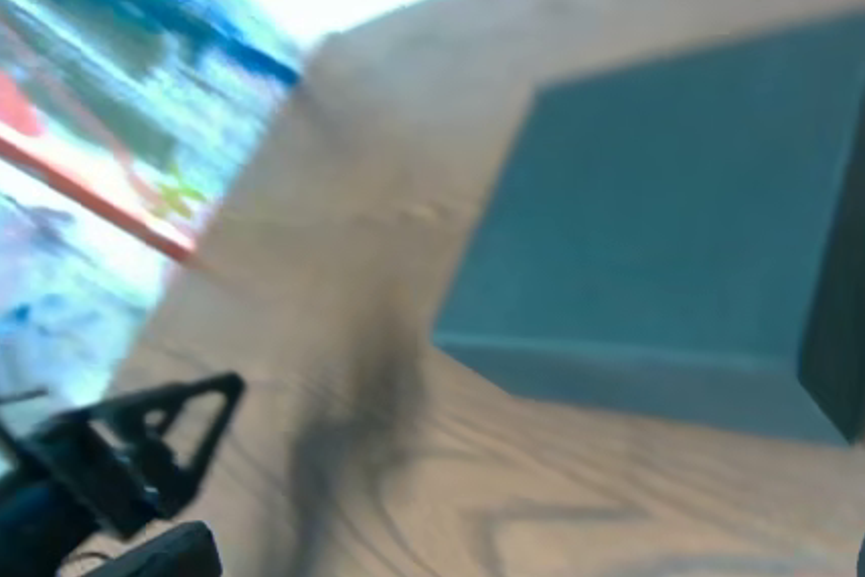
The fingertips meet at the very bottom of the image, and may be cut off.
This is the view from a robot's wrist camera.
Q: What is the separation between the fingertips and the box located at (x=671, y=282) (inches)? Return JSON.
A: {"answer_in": 7.7}
